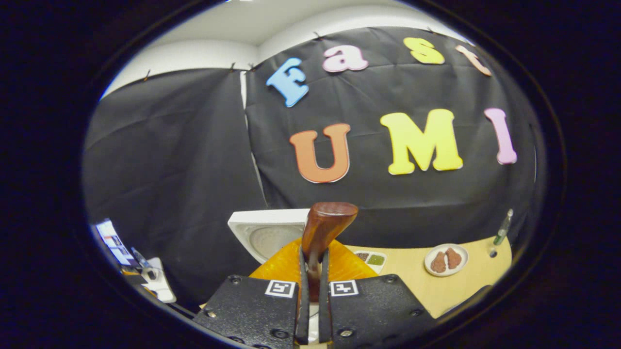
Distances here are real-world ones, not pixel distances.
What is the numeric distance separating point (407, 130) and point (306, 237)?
701 mm

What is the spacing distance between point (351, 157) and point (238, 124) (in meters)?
0.634

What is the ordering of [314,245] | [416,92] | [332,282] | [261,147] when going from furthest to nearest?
[261,147] → [416,92] → [314,245] → [332,282]

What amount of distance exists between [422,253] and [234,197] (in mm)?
980

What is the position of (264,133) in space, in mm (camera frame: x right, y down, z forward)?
(-276, -292, 848)

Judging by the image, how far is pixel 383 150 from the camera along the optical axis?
64.0cm

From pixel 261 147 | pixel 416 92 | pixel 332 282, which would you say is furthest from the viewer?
pixel 261 147

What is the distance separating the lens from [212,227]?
0.783 meters

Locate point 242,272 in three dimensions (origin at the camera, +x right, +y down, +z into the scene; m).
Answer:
(-0.482, 0.758, 0.819)

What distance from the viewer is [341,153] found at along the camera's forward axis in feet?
2.396

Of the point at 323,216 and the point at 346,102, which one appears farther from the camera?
the point at 346,102

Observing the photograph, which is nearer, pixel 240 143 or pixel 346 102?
pixel 346 102

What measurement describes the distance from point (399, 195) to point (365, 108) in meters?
0.484

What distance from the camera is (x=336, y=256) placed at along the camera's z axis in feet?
0.346

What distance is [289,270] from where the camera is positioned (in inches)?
3.40

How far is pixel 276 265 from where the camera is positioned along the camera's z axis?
92mm

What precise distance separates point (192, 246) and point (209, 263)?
7.78 inches

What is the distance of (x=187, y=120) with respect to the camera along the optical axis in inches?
28.15

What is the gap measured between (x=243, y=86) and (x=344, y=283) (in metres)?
1.157

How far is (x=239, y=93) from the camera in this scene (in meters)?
0.742

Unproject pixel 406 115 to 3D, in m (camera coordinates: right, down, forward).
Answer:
(0.431, -0.323, 0.559)

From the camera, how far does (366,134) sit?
66.4 centimetres

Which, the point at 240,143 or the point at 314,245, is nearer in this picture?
the point at 314,245
